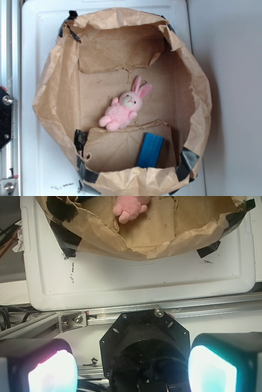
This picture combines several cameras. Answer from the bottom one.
measured distance the white tray seen at (x=138, y=277) to the pink bunny seen at (x=132, y=201)	12.4 cm
3D dist the aluminium rail seen at (x=211, y=309) to pixel (x=10, y=309)	39.7 cm
sensor-to-pink bunny seen at (x=132, y=201) distance	24.7 cm
Distance (pixel (x=87, y=254), pixel (x=181, y=344))	22.2 cm
the aluminium rail seen at (x=211, y=309) depth (from camera)	28.2 cm
